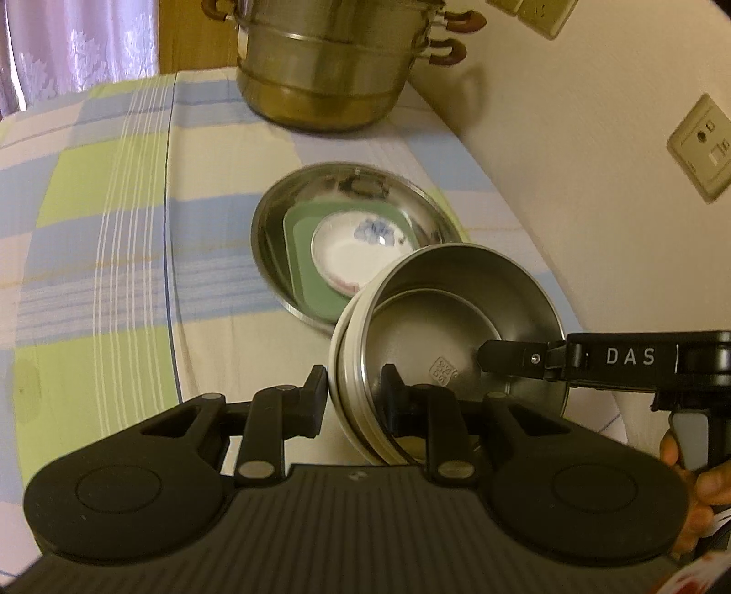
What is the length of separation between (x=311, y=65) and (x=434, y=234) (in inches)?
10.01

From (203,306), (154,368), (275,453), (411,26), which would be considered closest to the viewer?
(275,453)

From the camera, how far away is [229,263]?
0.312 metres

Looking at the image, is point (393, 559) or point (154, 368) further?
point (154, 368)

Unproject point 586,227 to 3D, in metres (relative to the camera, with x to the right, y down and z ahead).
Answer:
(0.302, -0.081, 0.373)

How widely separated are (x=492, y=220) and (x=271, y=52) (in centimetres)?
37.2

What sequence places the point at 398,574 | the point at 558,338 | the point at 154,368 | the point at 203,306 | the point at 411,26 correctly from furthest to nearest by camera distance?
the point at 411,26 → the point at 203,306 → the point at 154,368 → the point at 558,338 → the point at 398,574

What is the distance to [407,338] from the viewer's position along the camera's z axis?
179mm

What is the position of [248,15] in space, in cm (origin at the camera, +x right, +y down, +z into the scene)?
(-13.7, -34.5, 31.0)

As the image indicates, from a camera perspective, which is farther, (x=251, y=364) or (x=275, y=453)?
(x=251, y=364)

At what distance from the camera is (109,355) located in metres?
0.234

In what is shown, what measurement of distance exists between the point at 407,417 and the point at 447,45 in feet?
1.714

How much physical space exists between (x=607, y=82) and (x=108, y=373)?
61.9 cm

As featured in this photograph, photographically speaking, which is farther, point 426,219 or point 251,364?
point 426,219

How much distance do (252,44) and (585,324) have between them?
22.77 inches

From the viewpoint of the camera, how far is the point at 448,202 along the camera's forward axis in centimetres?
44.3

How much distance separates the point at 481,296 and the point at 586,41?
16.24 inches

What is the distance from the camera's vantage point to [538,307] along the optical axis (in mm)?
165

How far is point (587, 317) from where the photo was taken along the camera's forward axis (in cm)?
39.1

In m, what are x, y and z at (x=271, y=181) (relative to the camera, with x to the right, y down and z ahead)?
(-0.101, -0.127, 0.381)

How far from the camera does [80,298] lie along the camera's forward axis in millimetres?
248

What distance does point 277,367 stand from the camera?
0.901ft

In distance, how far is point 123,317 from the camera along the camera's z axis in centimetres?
25.5
